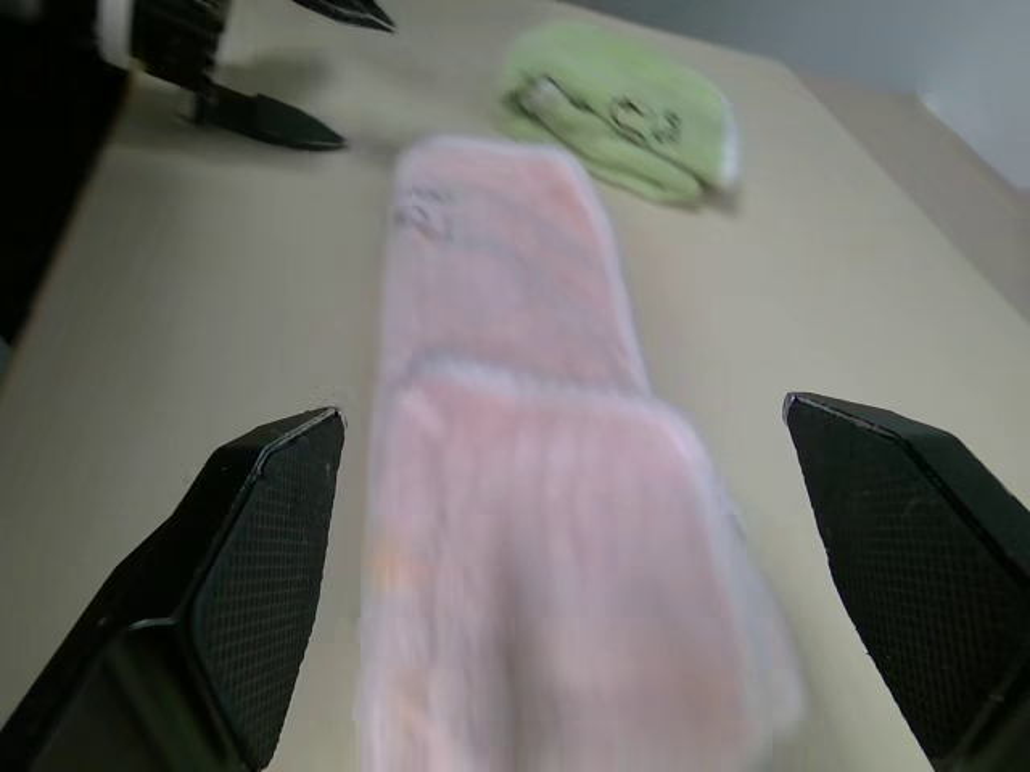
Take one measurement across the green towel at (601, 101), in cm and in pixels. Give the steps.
True size ~ 16.8 cm
Edge pixels: (507, 58), (737, 165)
Size in pixels = sqrt((737 - 507)**2 + (165 - 58)**2) = 254 px
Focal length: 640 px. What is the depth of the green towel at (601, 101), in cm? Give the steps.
Distance = focal length * true size / size in pixels = 640 * 16.8 / 254 = 42.3 cm
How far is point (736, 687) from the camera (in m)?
0.21
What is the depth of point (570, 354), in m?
0.30
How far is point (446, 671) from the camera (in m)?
0.19
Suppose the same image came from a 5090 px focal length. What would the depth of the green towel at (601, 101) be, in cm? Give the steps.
Distance = focal length * true size / size in pixels = 5090 * 16.8 / 254 = 336.7 cm
